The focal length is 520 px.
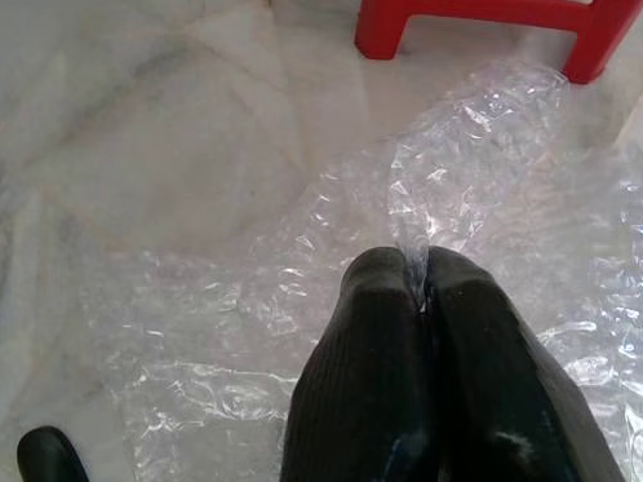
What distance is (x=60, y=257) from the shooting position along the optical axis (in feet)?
2.37

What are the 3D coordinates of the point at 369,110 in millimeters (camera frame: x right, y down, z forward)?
(68, -182, 749)

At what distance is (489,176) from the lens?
12.1 cm

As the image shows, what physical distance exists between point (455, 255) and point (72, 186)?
2.474 ft

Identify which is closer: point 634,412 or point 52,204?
point 634,412

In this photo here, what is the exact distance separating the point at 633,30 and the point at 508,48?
0.592 ft

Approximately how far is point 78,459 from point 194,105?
0.50m

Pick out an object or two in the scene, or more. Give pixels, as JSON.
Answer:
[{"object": "red stool", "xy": [497, 8]}, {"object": "marble floor", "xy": [110, 149]}]

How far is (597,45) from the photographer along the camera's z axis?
68.0 centimetres

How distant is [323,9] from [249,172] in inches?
10.67

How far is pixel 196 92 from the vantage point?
0.77 meters

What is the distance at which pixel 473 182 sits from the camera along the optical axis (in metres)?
0.12

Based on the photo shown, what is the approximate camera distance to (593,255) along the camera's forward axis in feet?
0.38

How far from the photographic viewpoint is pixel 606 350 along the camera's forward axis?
0.11 metres

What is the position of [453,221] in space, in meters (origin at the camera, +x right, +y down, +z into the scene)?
(0.029, -0.004, 0.115)

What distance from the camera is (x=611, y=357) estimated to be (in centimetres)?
10.7

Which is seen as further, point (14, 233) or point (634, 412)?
point (14, 233)

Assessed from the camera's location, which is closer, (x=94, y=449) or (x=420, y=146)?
(x=420, y=146)
